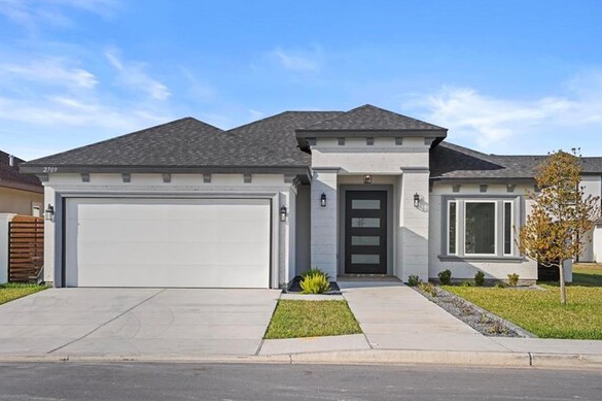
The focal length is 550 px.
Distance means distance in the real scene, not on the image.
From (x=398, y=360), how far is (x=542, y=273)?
11.9 metres

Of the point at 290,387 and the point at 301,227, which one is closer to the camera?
the point at 290,387

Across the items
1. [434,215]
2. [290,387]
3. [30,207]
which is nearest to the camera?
[290,387]

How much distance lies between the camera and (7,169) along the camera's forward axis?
21067 mm

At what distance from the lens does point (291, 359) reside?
768 centimetres

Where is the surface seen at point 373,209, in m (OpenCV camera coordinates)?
(2.35, 0.30, 18.03)

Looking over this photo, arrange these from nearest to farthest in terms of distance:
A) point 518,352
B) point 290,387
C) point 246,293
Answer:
point 290,387
point 518,352
point 246,293

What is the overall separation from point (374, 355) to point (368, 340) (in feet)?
2.49

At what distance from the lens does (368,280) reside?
651 inches

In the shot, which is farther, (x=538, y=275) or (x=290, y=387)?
(x=538, y=275)

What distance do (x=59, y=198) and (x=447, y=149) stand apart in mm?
12309

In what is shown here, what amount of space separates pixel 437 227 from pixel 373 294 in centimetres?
416

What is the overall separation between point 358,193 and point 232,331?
948 cm

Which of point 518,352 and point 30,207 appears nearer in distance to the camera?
point 518,352

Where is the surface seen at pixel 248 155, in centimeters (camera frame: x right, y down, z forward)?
(-145, -125, 1522)

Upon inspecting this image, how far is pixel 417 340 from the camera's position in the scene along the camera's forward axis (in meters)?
8.59

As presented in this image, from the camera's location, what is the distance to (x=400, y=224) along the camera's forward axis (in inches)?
666

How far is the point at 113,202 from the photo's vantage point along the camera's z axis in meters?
14.8

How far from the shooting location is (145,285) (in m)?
14.6

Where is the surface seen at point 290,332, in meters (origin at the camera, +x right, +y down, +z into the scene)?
(-0.17, 2.20, 9.18)

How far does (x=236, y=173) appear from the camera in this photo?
1454 cm

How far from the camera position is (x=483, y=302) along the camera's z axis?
1283cm

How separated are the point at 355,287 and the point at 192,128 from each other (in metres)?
6.99
